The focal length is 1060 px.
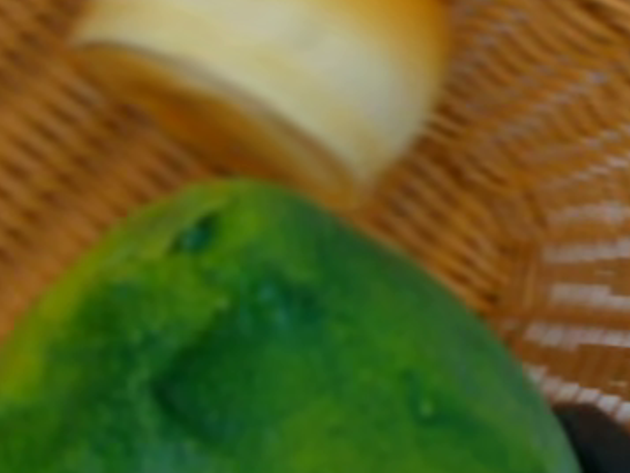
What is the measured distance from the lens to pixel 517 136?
0.245 m

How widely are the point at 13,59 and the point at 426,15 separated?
0.085 metres

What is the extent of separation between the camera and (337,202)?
19.7 cm

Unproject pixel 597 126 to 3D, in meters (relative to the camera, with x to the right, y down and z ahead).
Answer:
(0.060, -0.024, 0.234)

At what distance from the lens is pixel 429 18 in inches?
7.64

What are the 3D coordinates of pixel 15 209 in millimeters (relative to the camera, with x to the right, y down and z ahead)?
(-62, -6, 216)

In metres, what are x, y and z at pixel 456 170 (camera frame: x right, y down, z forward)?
(0.034, -0.016, 0.259)

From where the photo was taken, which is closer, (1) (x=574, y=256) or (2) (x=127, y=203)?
(2) (x=127, y=203)

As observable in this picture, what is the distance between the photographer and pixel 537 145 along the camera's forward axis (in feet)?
0.802

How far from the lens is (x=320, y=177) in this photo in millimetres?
191

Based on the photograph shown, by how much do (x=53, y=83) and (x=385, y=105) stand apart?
0.246 ft

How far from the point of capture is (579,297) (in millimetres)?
246

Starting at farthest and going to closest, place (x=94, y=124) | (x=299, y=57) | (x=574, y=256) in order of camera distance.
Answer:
(x=574, y=256) > (x=94, y=124) > (x=299, y=57)

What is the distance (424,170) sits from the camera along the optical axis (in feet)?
0.837

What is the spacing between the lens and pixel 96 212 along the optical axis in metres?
0.223

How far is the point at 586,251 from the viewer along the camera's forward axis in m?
0.248

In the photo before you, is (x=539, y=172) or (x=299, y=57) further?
(x=539, y=172)

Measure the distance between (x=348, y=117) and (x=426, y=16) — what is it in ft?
0.090

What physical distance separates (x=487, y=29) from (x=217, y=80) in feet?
0.253

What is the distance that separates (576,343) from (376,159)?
79 mm

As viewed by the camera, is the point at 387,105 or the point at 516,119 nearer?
the point at 387,105

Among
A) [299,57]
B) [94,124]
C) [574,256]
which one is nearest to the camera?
[299,57]

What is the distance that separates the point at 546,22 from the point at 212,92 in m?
0.080
